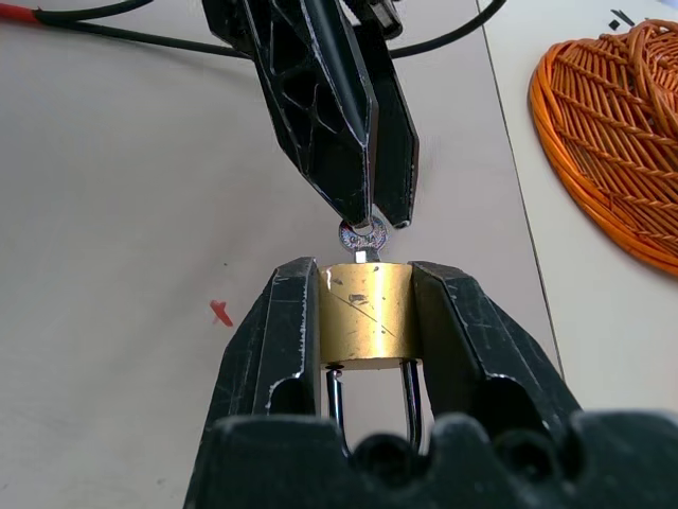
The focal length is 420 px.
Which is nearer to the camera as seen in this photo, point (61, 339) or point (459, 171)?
point (61, 339)

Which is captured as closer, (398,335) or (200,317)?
(398,335)

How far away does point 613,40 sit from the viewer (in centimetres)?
37.4

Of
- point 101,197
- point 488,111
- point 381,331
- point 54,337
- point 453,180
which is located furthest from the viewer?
point 488,111

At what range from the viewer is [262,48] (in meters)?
0.101

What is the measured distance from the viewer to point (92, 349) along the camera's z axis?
0.178 m

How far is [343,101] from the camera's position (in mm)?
96

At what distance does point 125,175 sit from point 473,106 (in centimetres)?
28.2

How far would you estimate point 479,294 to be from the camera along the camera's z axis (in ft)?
0.266

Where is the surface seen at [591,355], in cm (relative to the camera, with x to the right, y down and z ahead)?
(17.4, 7.0, 28.1)

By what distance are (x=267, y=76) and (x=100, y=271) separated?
141mm

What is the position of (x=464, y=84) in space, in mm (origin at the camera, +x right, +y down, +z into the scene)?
(114, -149, 369)

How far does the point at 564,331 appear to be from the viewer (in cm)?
28.2

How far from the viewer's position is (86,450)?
162mm

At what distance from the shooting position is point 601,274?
1.051 ft

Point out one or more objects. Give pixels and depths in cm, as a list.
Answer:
- brass padlock [367, 311]: 9.7 cm

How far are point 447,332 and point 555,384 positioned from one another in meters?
0.019

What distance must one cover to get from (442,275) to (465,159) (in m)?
0.257
